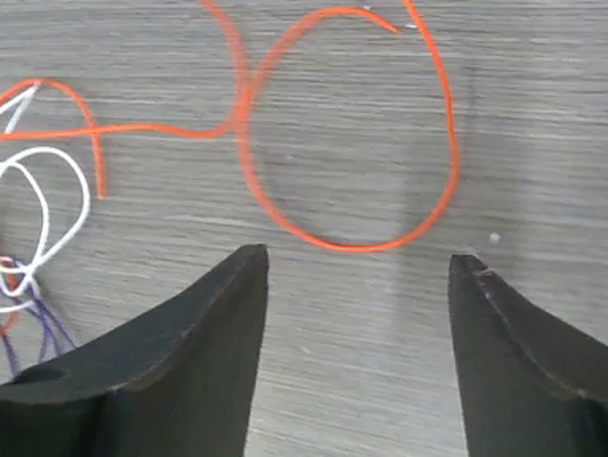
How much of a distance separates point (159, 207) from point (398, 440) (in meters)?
0.15

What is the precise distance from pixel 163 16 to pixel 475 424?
0.24 meters

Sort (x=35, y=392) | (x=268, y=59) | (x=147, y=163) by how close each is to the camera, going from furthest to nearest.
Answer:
(x=147, y=163) → (x=268, y=59) → (x=35, y=392)

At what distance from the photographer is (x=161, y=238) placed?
0.963ft

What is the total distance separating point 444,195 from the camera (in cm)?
24.0

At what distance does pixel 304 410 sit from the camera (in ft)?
0.87

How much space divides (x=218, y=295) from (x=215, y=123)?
0.590 ft

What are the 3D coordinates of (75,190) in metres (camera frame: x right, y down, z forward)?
(-0.110, -0.019, 0.314)

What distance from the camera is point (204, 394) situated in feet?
0.31

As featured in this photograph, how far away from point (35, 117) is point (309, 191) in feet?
0.51

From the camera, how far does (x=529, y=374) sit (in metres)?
0.08

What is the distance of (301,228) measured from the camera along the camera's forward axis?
26.5 cm

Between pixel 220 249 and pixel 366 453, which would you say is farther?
pixel 220 249

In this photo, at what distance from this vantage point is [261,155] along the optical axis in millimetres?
272

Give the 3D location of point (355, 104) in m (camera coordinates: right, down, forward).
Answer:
(0.022, -0.051, 0.254)

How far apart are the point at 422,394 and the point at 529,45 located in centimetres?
14.1

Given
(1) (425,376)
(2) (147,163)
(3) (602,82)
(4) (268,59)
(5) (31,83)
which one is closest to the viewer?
(3) (602,82)

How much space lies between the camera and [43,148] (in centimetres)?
31.1

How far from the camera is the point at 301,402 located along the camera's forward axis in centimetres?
26.6

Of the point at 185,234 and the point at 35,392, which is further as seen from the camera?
the point at 185,234

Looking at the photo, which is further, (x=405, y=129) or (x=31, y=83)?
(x=31, y=83)

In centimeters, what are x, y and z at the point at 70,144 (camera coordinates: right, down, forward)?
(-11.3, -4.2, 31.5)

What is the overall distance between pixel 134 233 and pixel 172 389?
0.23 m
